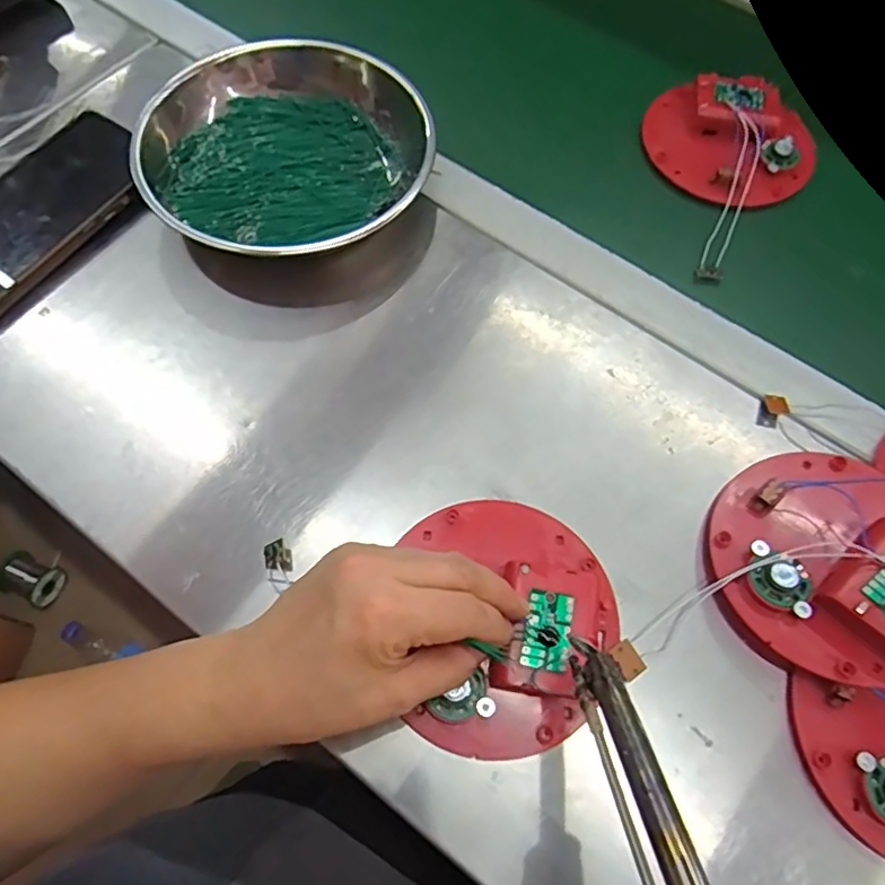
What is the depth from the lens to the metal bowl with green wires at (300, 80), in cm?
43.0
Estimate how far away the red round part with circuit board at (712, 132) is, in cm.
46.7
